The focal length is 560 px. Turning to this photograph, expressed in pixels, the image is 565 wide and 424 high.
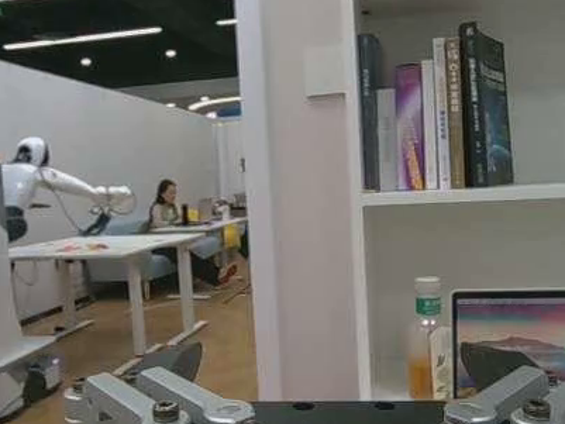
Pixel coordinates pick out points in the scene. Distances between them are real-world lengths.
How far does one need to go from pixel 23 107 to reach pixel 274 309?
4065 mm

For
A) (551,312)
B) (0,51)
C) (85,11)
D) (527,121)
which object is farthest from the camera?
(85,11)

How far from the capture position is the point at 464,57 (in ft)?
2.817

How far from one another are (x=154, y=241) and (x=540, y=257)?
3075 millimetres

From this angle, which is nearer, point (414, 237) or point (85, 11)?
point (414, 237)

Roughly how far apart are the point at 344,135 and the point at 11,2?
6.525m

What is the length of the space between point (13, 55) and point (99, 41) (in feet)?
6.475

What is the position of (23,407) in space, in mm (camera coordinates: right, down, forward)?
(-1340, 1018, 2890)

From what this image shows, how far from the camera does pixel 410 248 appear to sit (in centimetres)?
108.5

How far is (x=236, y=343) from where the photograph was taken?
379.1cm

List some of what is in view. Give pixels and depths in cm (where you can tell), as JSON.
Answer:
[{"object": "distant white table", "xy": [119, 250], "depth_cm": 349.9}, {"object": "shelf", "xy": [555, 190], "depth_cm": 78.9}, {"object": "clear bottle", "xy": [424, 338]}]

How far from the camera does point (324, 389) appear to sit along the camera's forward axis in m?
1.150

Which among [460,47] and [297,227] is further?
[297,227]

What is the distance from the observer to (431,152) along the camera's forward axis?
88.9 centimetres

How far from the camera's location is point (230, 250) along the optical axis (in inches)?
252.58

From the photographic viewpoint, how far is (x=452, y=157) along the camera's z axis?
865 millimetres

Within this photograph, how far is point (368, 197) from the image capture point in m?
0.858

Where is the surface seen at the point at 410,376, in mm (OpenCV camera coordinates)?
(211, 272, 898)
